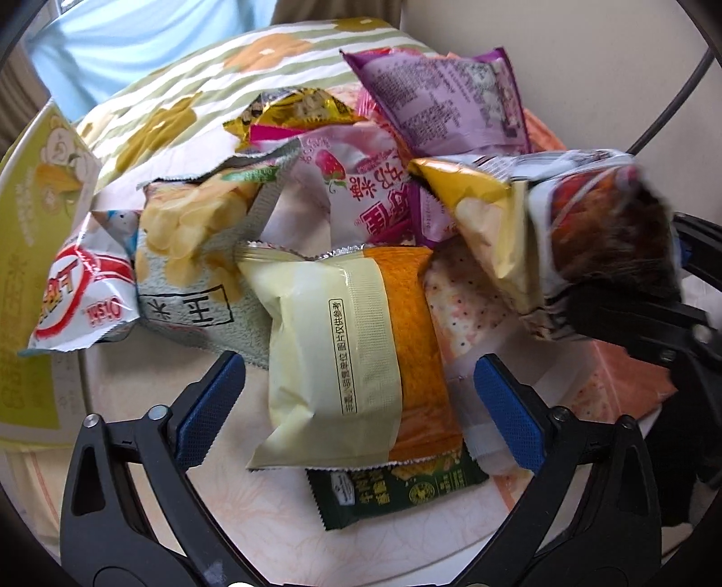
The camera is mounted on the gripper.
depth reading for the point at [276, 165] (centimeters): 11.9
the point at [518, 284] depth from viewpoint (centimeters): 9.0
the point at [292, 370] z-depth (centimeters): 10.0
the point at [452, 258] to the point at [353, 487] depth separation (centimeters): 4.5
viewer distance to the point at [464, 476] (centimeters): 11.6
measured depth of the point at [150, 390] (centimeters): 13.0
